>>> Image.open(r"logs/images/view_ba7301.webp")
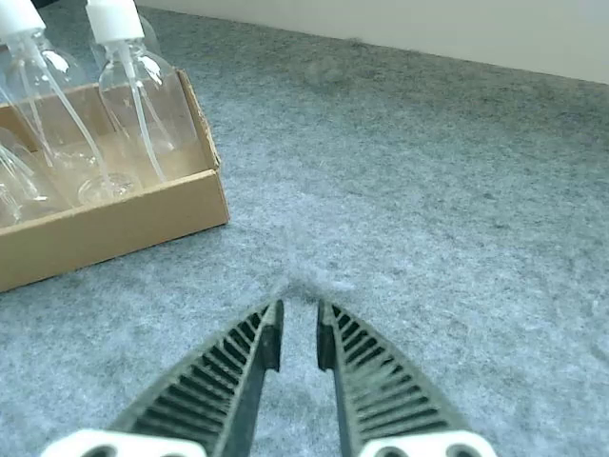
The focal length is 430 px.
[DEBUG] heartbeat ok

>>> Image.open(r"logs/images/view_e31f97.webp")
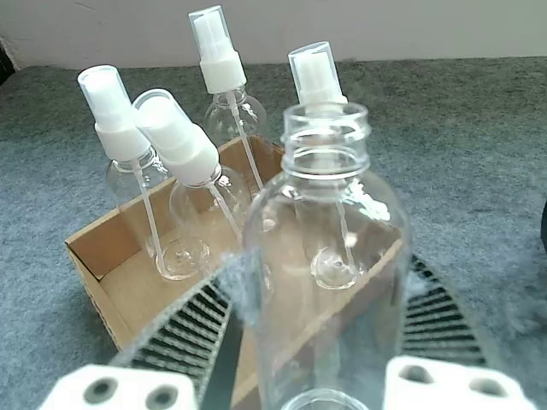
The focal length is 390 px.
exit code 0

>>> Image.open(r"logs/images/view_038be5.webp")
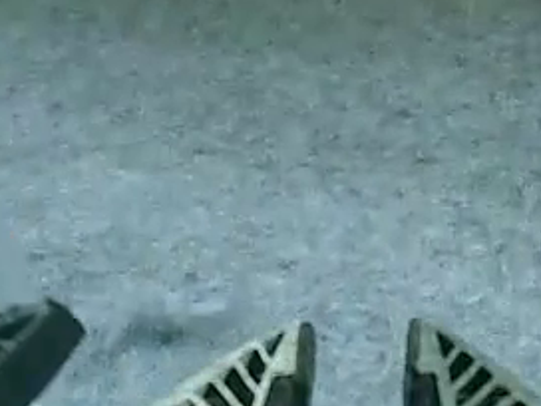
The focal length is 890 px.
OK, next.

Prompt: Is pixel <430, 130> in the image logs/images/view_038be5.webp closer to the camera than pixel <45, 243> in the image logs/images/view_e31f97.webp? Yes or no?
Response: no

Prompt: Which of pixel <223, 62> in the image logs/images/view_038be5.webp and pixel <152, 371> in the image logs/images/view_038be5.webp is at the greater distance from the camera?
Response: pixel <223, 62> in the image logs/images/view_038be5.webp

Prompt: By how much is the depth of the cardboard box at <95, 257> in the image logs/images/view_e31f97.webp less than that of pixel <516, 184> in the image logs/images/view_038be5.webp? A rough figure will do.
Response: 3 in

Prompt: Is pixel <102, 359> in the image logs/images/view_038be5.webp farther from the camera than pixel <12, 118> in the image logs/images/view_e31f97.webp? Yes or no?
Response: no

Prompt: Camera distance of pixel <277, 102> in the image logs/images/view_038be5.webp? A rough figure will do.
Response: 15 in

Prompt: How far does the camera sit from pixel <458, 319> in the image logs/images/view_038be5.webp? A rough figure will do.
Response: 12 in

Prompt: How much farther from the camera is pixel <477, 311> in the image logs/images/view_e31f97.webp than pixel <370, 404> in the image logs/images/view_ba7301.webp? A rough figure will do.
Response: 5 in

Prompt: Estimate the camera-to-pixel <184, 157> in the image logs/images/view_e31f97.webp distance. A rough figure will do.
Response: 6 in

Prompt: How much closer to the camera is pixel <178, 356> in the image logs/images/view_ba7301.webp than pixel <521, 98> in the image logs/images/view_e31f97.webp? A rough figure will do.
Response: 6 in

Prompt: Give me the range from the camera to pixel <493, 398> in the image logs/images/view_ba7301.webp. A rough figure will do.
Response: 7 in

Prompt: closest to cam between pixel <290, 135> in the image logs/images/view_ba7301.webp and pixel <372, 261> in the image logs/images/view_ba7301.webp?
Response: pixel <372, 261> in the image logs/images/view_ba7301.webp

